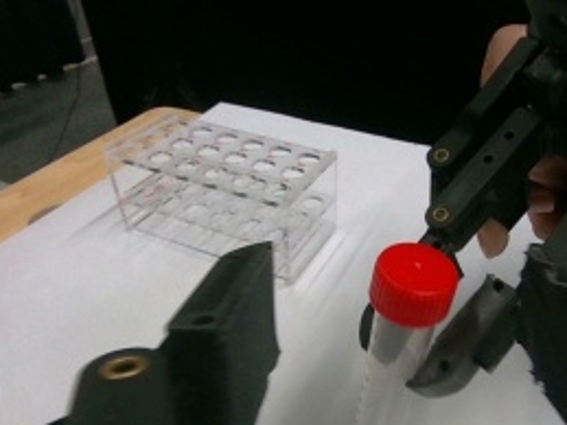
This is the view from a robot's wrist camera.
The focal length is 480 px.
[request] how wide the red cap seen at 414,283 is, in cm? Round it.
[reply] 2 centimeters
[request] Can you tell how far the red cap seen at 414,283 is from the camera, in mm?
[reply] 113 millimeters
